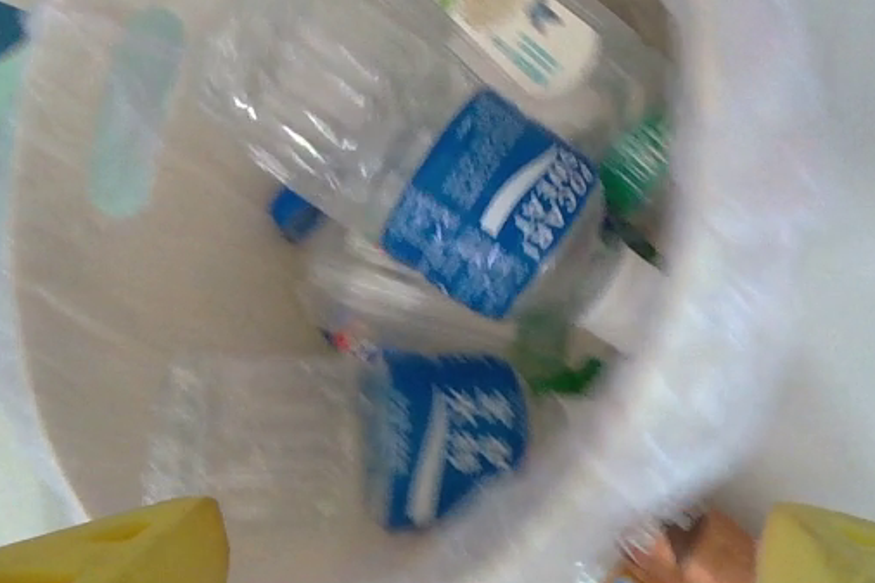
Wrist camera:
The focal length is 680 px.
best vertical move in the frame to get closer to the white-and-green-labelled bottle @ (x=507, y=30): up
The answer for where the white-and-green-labelled bottle @ (x=507, y=30) is vertically in the image relative to the blue-labelled bottle @ (x=493, y=210) is up.
